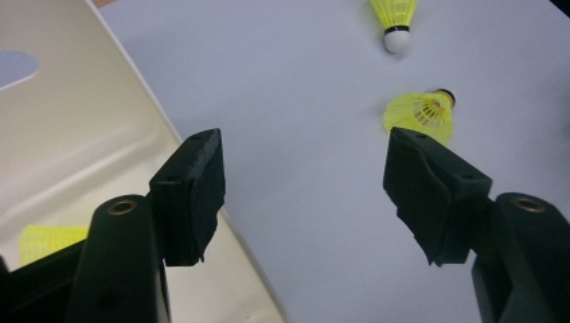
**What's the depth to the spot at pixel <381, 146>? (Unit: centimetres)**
29.9 centimetres

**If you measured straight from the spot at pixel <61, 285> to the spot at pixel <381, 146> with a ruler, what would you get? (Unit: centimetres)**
28.2 centimetres

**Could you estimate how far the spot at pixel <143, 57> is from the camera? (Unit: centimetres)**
29.5 centimetres

